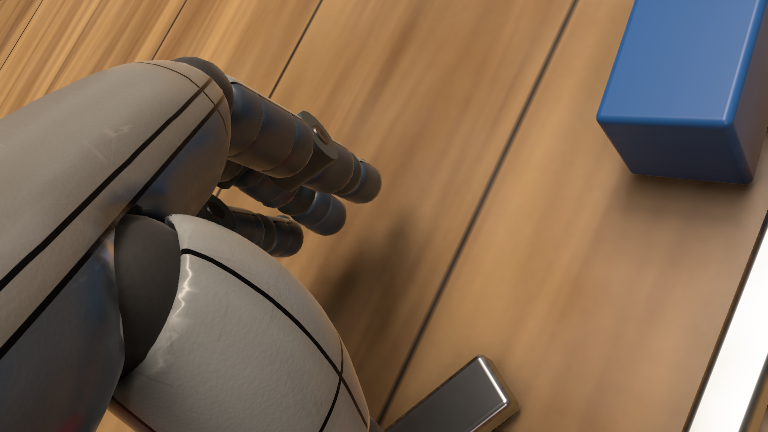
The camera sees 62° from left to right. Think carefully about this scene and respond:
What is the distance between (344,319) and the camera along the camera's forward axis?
226 mm

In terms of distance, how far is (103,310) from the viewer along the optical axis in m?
0.071

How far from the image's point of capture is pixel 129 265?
7.8 cm

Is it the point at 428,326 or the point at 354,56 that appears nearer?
the point at 428,326

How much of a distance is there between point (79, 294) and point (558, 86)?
0.178m

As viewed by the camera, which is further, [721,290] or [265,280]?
[721,290]

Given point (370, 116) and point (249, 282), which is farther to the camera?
point (370, 116)

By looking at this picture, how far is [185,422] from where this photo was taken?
3.22 inches

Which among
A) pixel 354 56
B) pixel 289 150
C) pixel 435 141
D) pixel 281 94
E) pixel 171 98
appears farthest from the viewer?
pixel 281 94

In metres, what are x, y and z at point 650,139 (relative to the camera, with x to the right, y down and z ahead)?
(0.067, -0.019, 0.160)

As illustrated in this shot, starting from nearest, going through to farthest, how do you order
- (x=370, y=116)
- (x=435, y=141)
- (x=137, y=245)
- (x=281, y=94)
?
1. (x=137, y=245)
2. (x=435, y=141)
3. (x=370, y=116)
4. (x=281, y=94)

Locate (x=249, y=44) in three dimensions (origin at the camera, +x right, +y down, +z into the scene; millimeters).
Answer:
(-72, -92, 344)

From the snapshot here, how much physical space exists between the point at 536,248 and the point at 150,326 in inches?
5.39

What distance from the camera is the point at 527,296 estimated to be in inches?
7.42

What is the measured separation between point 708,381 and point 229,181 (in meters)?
0.131

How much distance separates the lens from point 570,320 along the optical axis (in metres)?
0.178

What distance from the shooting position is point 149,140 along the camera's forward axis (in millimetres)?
92

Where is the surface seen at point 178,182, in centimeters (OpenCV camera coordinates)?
(-3.1, -0.5, 9.5)

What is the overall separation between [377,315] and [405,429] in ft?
0.145

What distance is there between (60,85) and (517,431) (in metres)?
0.448

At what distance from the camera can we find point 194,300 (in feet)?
0.260

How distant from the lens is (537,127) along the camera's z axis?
0.211 metres
